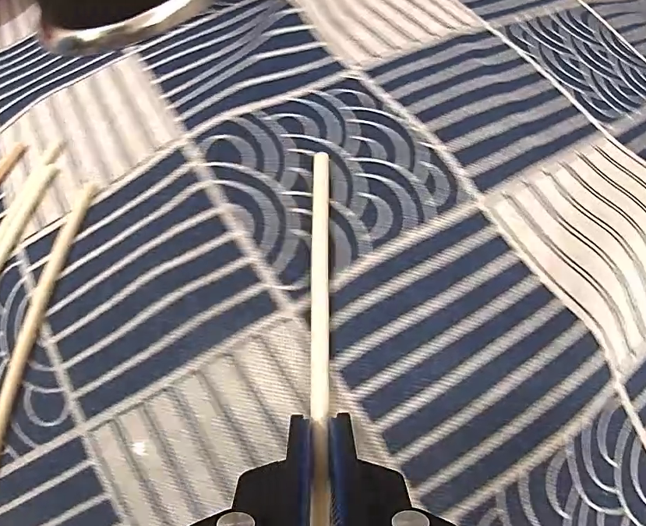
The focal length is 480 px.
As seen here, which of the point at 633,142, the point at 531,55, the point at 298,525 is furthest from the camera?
the point at 531,55

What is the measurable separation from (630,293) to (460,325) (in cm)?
6.6

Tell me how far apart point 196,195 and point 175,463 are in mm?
89

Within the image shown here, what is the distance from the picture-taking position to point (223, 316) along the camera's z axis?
14.3cm

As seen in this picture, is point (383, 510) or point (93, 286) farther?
point (93, 286)

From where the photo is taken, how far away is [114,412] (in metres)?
0.13

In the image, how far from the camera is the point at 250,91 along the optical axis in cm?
18.2

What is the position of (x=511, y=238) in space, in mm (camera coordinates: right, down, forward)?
(63, -9, 151)

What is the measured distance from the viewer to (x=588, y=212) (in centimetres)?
15.5

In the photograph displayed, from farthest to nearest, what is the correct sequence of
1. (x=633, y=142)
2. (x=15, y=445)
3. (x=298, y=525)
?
(x=633, y=142), (x=15, y=445), (x=298, y=525)

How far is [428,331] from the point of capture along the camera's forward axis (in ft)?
0.46

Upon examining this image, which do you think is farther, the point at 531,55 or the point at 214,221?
the point at 531,55

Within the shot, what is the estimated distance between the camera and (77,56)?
202 mm

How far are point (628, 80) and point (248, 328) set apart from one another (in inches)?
8.16

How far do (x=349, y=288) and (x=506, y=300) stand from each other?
0.05 metres

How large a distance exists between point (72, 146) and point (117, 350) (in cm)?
9.3

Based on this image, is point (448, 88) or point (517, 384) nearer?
point (517, 384)

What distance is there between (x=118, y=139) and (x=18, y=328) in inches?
3.24

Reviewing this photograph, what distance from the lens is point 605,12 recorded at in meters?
0.21

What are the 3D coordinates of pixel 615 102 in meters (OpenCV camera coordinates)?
(0.132, -0.075, 0.180)

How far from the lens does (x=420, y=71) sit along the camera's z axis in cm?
18.5

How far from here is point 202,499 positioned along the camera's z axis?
12.1 cm

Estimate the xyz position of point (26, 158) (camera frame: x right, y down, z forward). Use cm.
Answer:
(-12.7, -4.8, 17.6)
